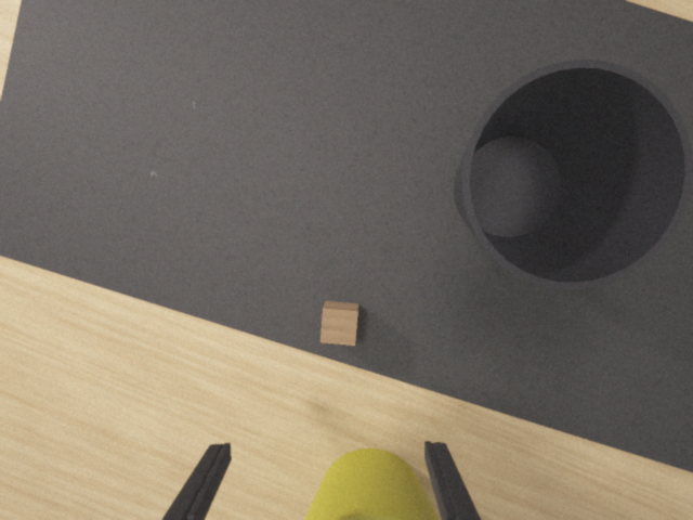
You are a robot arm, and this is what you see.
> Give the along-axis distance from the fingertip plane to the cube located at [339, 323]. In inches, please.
3.1 in
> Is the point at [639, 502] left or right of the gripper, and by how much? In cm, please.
18.5 cm to the right
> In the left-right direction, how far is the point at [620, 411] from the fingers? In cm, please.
17.0 cm to the right
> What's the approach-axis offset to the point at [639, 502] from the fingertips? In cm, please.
9.0 cm
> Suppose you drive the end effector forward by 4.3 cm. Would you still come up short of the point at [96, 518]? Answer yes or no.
yes
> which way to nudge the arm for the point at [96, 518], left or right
left
